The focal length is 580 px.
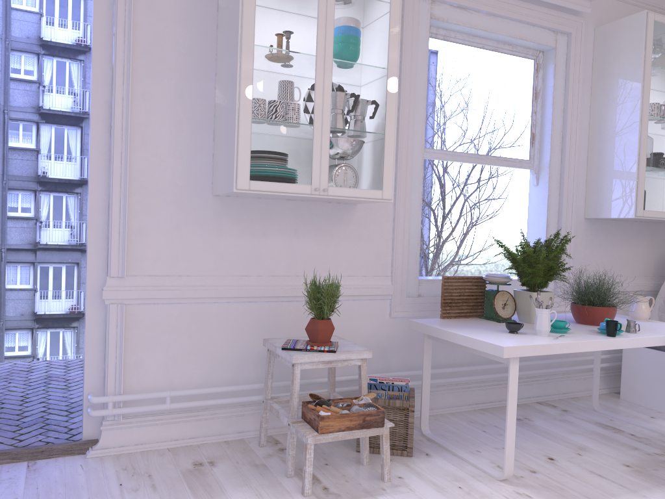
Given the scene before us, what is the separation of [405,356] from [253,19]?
2034mm

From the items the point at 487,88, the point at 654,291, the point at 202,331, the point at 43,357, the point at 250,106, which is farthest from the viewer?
the point at 43,357

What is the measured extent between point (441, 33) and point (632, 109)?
133 cm

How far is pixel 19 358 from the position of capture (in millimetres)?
5521

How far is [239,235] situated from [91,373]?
97 centimetres

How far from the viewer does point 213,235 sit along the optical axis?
2.91 meters

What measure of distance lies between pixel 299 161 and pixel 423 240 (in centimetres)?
356

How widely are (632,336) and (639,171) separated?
134 centimetres

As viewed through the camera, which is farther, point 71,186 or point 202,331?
point 71,186

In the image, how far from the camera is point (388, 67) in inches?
112

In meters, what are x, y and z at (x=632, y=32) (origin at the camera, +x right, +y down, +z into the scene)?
(1.93, -1.40, 3.71)

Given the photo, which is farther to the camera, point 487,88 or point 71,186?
point 71,186

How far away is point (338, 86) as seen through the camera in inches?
107

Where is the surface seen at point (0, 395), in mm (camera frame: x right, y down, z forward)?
(-2018, 887, 3505)

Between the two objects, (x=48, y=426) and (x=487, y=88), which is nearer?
(x=48, y=426)

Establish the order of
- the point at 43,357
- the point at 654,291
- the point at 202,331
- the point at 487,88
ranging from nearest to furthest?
the point at 202,331, the point at 487,88, the point at 654,291, the point at 43,357

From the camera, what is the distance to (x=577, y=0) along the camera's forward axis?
149 inches

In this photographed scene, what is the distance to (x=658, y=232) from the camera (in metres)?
4.37

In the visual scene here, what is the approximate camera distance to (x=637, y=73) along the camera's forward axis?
12.1ft

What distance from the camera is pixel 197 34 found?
282cm

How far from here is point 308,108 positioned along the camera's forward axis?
2667 millimetres

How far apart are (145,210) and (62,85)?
3.58 meters

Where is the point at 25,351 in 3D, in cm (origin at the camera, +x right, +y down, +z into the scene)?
(-296, 98, 554)
